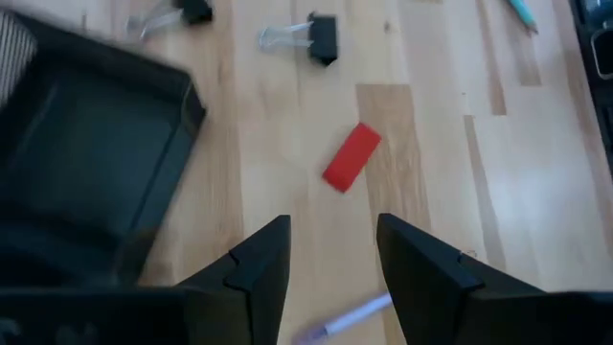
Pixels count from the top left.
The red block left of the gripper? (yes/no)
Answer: No
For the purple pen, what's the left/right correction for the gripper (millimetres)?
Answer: Right 12 millimeters
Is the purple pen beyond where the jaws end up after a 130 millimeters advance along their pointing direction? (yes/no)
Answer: No
